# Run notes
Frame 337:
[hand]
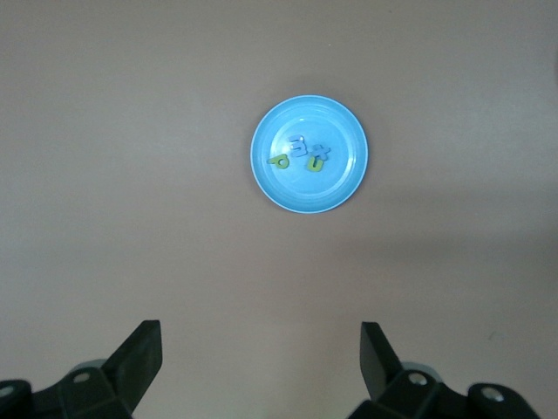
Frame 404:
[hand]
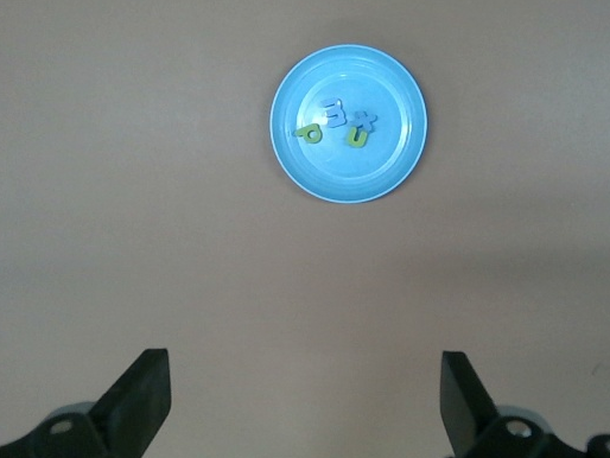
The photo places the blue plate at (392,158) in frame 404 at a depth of 23.6 in.
